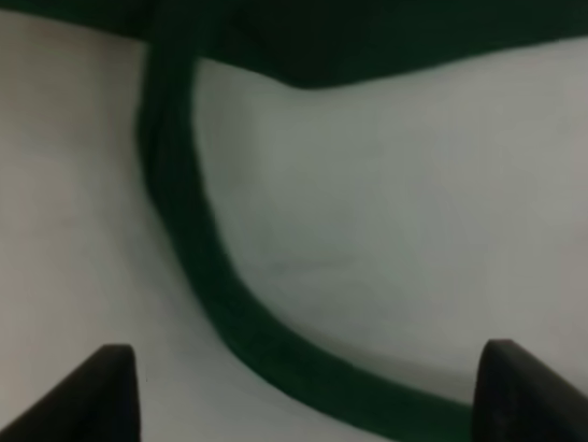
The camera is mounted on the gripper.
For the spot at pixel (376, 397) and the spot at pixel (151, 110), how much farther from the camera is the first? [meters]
About 0.035m.

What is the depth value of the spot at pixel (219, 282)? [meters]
The camera is 0.211m from the spot at pixel (219, 282).

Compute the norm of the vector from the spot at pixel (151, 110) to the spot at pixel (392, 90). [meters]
0.076m or so.

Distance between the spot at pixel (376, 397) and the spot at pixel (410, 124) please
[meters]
Close to 0.095m.

